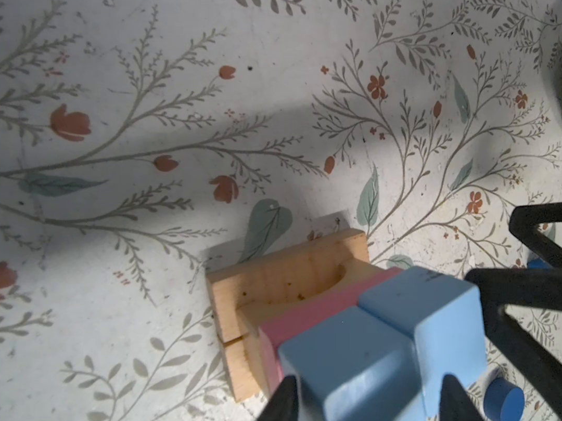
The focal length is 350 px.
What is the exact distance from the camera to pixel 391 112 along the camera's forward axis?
0.19 metres

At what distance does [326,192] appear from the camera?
0.18 meters

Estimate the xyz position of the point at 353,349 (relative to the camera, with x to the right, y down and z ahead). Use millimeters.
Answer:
(21, 36, 97)

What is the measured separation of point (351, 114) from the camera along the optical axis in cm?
18.4

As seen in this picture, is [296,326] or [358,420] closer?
[358,420]

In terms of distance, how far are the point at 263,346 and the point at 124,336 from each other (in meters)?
0.06

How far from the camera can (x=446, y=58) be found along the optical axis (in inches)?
8.02

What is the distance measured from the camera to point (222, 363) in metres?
0.17

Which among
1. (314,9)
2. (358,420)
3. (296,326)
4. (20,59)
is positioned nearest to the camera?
(358,420)

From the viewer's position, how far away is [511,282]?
0.324 feet

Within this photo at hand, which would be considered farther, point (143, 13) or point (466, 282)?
point (143, 13)

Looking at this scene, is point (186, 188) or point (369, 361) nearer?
point (369, 361)

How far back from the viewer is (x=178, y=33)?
0.15 metres

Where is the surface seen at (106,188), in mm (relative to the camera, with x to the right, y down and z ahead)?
(-62, -8, 150)

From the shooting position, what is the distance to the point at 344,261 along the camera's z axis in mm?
171

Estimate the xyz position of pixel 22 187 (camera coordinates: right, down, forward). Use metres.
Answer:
(-0.083, -0.008, 0.143)

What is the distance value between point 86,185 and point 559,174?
0.33 meters

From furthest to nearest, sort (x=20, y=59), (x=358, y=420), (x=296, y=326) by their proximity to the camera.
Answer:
(x=20, y=59) → (x=296, y=326) → (x=358, y=420)

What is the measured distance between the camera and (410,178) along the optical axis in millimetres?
200

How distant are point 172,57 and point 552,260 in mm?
210

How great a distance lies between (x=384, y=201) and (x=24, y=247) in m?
0.15

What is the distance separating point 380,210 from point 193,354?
0.367 ft

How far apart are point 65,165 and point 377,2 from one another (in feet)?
0.53
